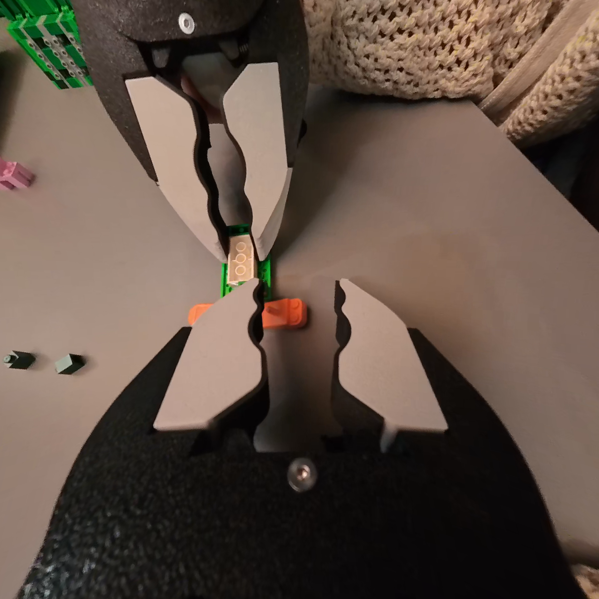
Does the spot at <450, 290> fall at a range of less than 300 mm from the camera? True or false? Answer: true
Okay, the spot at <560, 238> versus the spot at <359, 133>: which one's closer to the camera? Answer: the spot at <560, 238>
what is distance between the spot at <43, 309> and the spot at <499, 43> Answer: 370 mm
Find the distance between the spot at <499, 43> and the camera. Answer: 178 mm
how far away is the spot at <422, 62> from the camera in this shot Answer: 182 mm
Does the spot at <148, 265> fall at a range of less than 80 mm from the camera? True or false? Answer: false
